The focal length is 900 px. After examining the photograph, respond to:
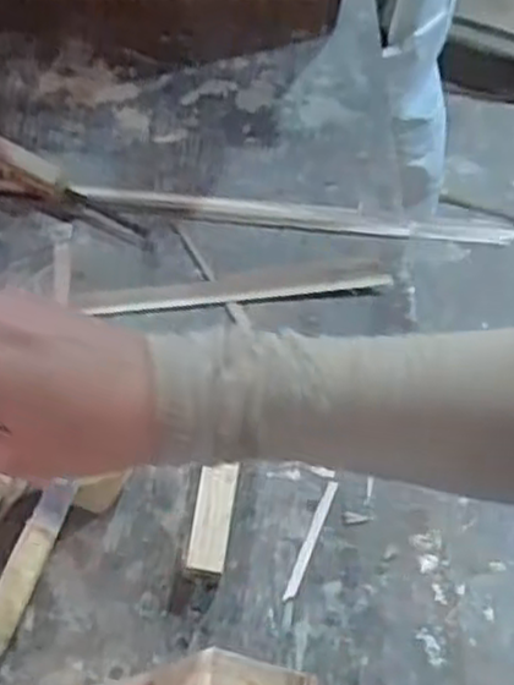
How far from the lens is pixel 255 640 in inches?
18.79

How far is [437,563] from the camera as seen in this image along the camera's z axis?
1.689 ft

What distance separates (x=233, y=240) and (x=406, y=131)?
0.896 m

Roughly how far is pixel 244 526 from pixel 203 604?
5.5 cm

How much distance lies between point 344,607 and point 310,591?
0.069ft

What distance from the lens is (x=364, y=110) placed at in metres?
0.775

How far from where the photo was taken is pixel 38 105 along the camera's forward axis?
73.7 cm

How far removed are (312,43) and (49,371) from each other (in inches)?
22.69

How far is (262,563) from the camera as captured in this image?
1.660 ft

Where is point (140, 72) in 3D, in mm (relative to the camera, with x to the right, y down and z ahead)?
(-98, -219, 772)

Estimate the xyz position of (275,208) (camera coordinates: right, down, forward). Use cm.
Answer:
(1.3, -9.7, 68.8)

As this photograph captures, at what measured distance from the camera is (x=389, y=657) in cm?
47.6

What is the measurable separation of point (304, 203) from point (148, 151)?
0.416 ft

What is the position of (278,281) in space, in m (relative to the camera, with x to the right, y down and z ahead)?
(0.014, -0.040, 0.641)

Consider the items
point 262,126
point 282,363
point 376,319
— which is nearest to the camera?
point 282,363

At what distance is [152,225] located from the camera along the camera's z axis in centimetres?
66.2

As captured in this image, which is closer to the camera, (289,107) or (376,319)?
(376,319)

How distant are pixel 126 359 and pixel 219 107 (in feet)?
1.528

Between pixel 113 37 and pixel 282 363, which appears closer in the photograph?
pixel 282 363

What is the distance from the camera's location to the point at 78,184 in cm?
67.5

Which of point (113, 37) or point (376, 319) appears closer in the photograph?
point (376, 319)

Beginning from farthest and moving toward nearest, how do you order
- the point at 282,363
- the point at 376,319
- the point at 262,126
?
the point at 262,126
the point at 376,319
the point at 282,363

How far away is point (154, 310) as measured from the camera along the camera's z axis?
61.5 cm
